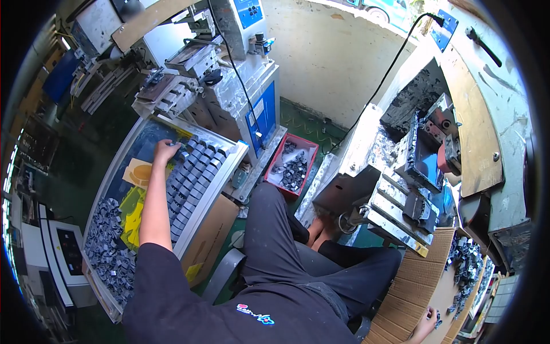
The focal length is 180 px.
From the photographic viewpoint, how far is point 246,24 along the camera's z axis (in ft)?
1.379

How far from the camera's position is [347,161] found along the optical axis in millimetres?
539

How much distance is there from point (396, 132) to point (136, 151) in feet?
3.315

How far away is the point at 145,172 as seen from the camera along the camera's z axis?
1.900ft

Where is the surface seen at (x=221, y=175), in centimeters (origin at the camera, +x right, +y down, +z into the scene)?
(-14.0, -0.7, 51.4)

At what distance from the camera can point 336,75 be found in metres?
0.908

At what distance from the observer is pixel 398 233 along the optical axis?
26.6cm

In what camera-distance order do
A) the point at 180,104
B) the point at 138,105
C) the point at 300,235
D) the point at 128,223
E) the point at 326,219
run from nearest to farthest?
the point at 138,105
the point at 180,104
the point at 128,223
the point at 300,235
the point at 326,219

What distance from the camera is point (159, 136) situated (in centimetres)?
62.1

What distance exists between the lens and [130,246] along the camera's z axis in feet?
1.598

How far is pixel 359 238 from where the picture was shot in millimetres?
1018

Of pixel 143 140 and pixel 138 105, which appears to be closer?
pixel 138 105

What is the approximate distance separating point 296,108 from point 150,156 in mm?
1163

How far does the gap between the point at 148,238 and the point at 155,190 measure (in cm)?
13.1

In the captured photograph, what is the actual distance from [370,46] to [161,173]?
3.456 ft

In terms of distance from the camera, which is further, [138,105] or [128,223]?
[128,223]

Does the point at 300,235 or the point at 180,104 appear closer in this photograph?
the point at 180,104

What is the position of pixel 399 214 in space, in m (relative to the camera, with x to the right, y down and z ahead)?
(0.262, 0.072, 0.277)

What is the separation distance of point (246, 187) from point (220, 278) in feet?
2.304

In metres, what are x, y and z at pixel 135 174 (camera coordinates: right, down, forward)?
(-0.549, -0.017, 0.577)

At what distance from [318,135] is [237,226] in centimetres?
89.4

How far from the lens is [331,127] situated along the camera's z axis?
4.289 feet

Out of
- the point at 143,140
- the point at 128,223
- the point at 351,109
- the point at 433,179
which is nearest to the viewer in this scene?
the point at 433,179
